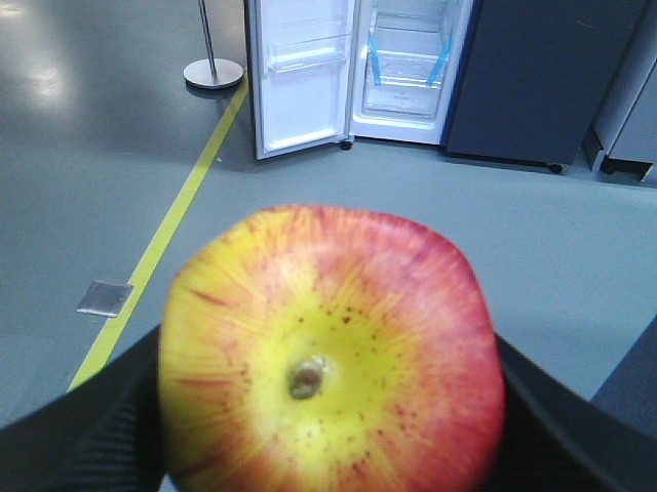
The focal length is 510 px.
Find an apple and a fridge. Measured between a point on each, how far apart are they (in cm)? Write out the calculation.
Apple: pixel (330, 363), depth ≈ 9.2 cm
Fridge: pixel (343, 71), depth ≈ 176.7 cm
Gap across the image ≈ 58.3 cm
Depth gap = 176.7 − 9.2 = 167.5 cm
Total distance = √(gap across the image² + depth gap²) = √(58.3² + 167.5²) = 177.4 cm
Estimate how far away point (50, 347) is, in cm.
130.0
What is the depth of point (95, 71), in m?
2.44
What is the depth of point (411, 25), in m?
2.14
